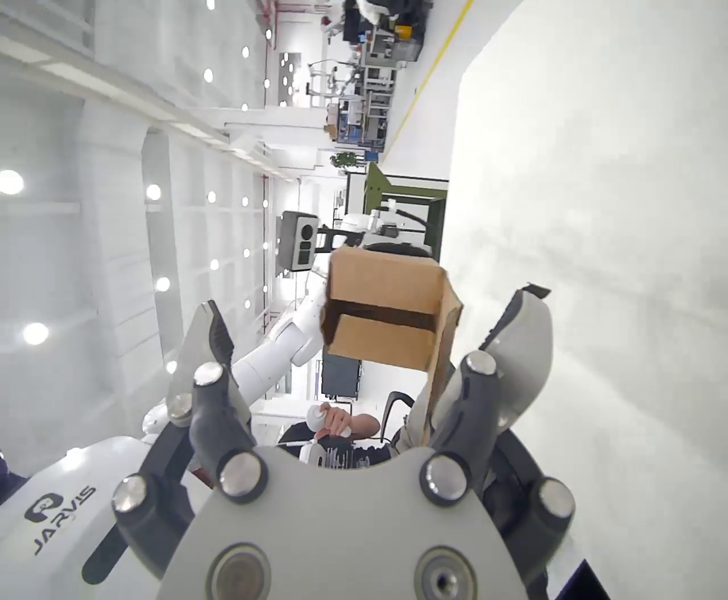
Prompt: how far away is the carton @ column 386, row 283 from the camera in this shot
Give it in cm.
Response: 18cm

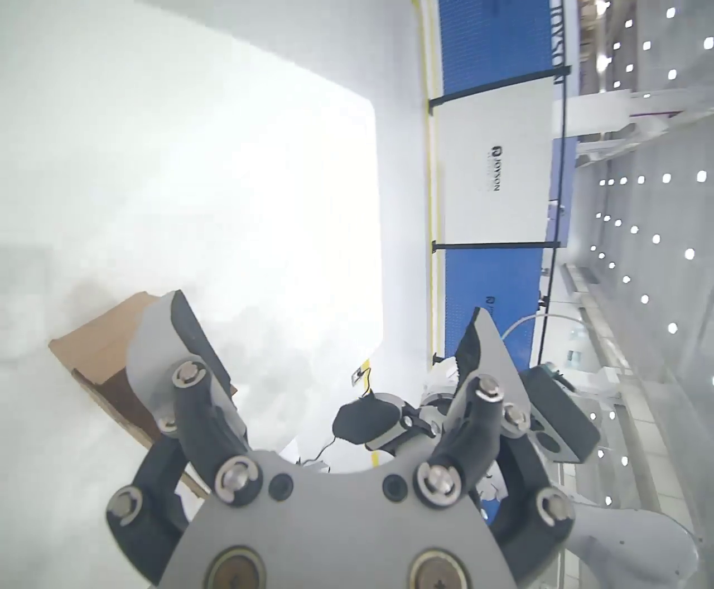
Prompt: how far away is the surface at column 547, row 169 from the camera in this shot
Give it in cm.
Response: 225cm

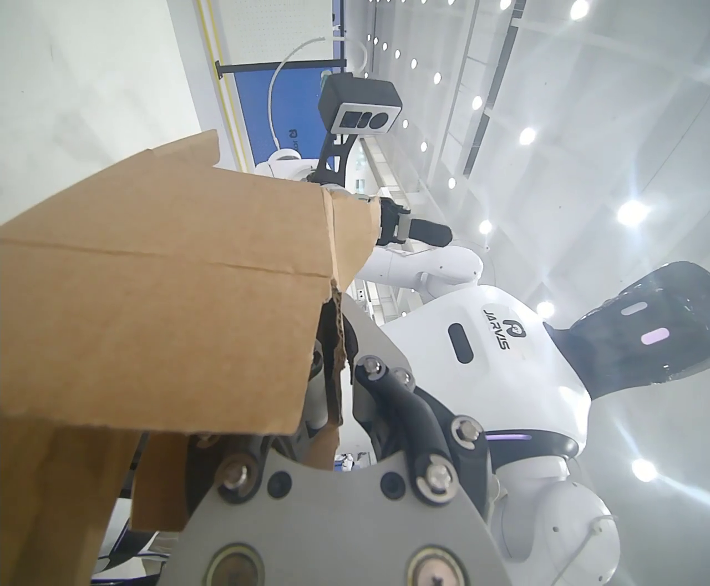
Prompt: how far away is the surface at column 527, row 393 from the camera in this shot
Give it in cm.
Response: 34cm

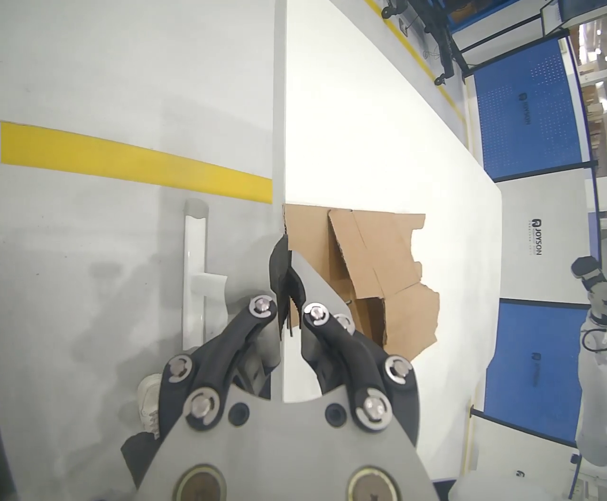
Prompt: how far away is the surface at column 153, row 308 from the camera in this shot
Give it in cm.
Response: 63cm

